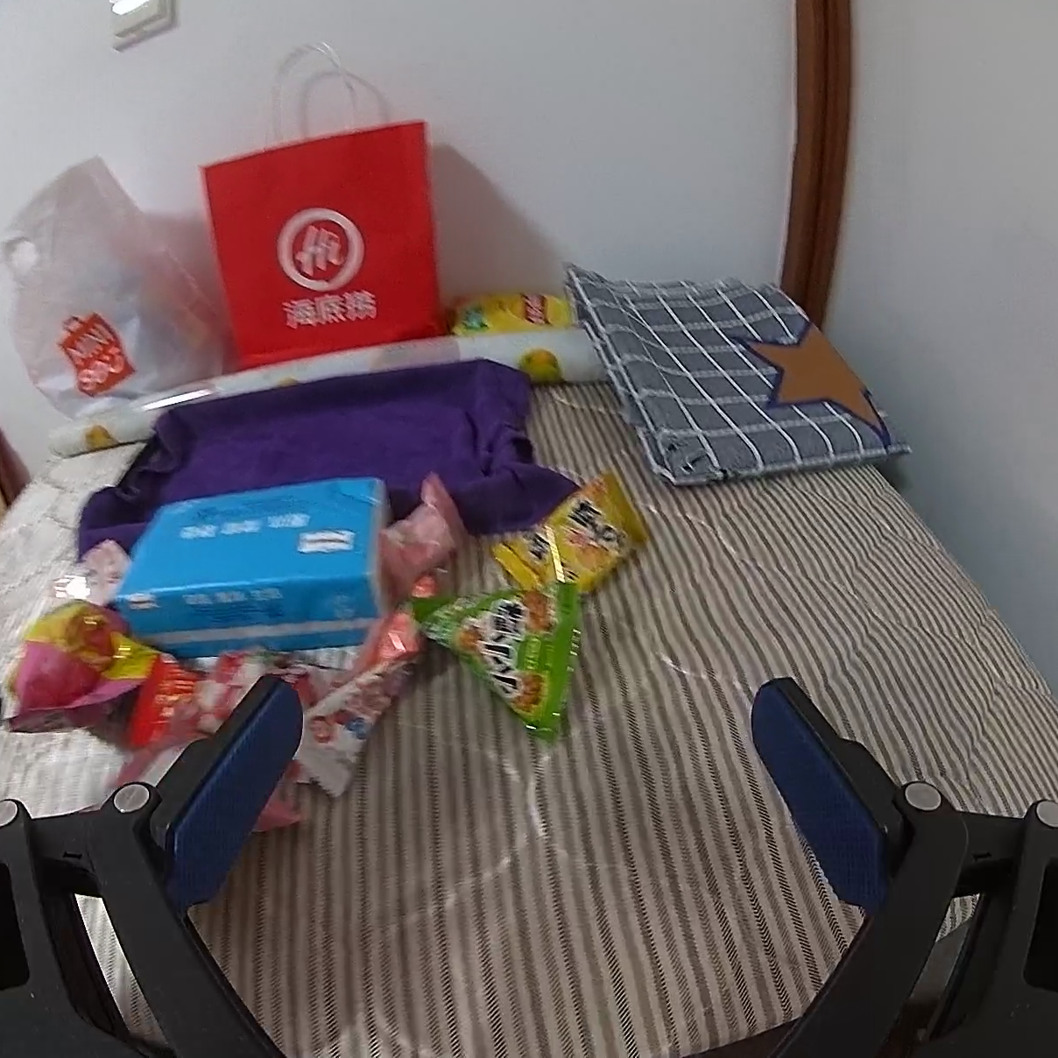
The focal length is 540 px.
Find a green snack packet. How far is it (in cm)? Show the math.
Location: (519, 637)
Edges: (485, 679), (571, 583)
Apparent size = √((571 - 485)² + (679 - 583)²) = 129 px
Real size ≈ 5.8 cm
Distance from the camera = focal length × real size / apparent size = 540 × 5.8 / 129 = 24.3 cm
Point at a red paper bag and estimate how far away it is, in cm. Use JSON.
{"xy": [325, 229], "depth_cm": 43.8}
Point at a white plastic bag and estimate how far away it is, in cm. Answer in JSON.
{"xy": [110, 320], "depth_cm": 40.8}
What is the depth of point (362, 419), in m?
0.473
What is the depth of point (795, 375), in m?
0.467
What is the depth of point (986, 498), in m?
0.371
